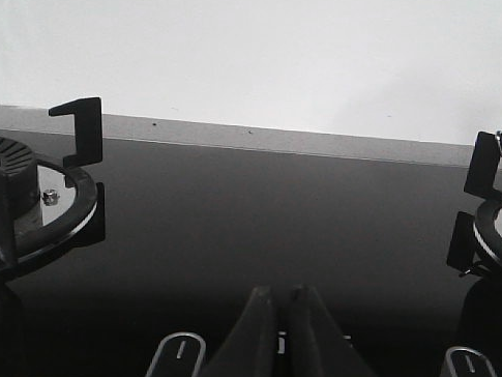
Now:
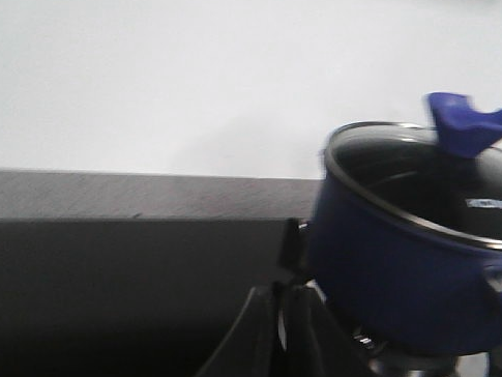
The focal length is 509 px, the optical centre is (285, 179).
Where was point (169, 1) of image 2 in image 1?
out of view
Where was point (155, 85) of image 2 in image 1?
[322, 37]
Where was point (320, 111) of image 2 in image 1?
[491, 66]
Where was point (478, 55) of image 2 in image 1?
out of view
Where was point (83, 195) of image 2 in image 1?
[252, 140]
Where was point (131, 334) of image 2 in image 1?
[312, 231]
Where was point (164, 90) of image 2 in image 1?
[330, 43]
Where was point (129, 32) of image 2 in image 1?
out of view
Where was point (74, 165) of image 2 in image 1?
[242, 120]
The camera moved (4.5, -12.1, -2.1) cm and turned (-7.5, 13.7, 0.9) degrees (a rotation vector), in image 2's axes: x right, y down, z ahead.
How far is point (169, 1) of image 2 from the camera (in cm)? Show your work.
Match in image 1: out of view, so can't triangulate
Depth: about 49.3 cm
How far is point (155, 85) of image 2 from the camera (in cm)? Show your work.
Match in image 1: (322, 37)
Lens distortion: small
Corrected for the turn = (322, 37) rotated by (7.5, -13.7, -0.9) degrees = (195, -40)
Shift in y = -40 - 85 = -125 px
Pixels from centre = -40 - 179 = -219 px
Depth = (focal length * move down - pixels from centre * move ahead) / shift = (509 * (-12.1) - (-219) * (-2.1)) / (-125) = (-6158.9 - 459.9) / (-125) = -6618.8 / (-125) = 53.0 cm
